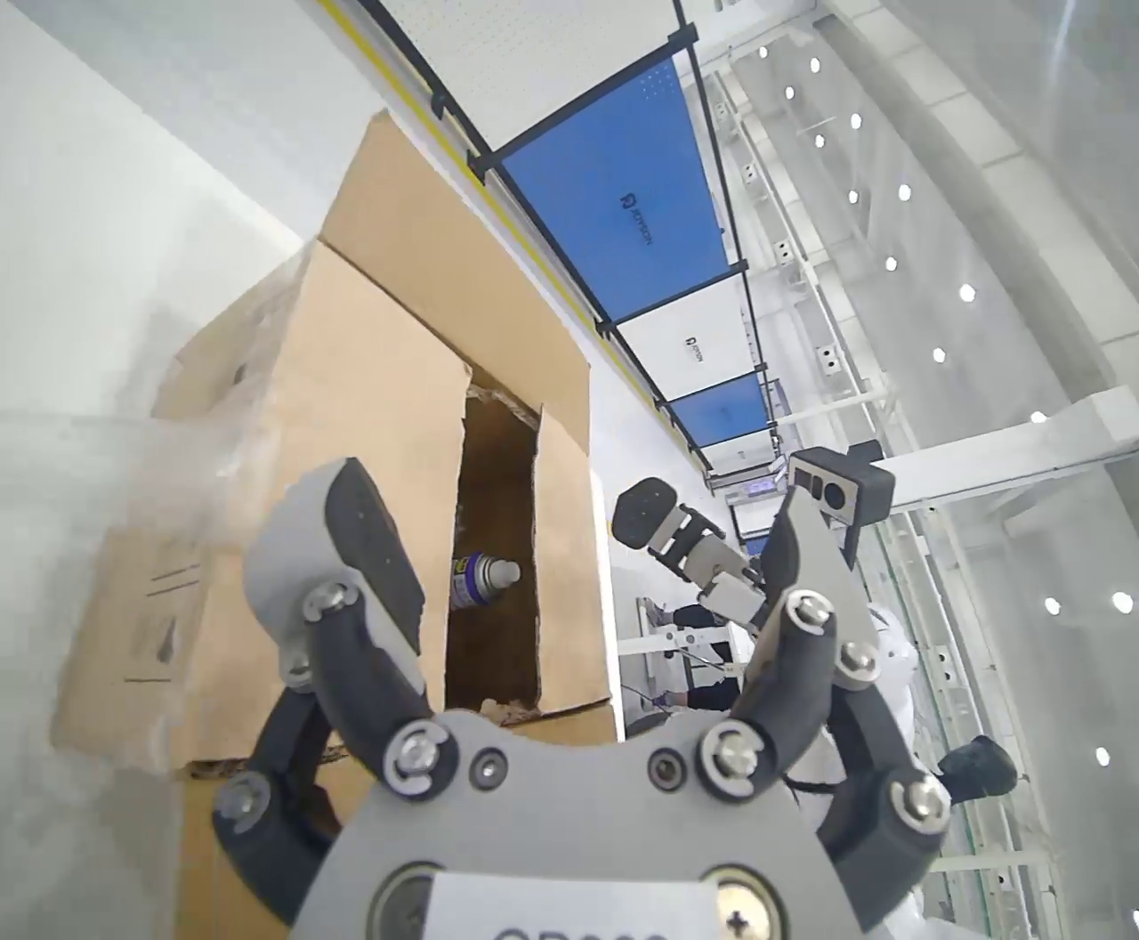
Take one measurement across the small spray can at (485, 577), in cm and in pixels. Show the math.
Physical size ≈ 3.7 cm
Endpoints: (485, 555), (485, 604)
Size in pixels = 604 − 555 = 49 px
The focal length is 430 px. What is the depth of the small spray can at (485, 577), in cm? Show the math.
Distance = focal length × physical size ÷ size in pixels = 430 × 3.7 ÷ 49 = 32.5 cm
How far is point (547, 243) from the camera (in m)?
2.598
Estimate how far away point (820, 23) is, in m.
5.147
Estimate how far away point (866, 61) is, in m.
4.815
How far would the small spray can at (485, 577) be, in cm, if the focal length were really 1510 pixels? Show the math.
Distance = focal length × physical size ÷ size in pixels = 1510 × 3.7 ÷ 49 = 114.0 cm
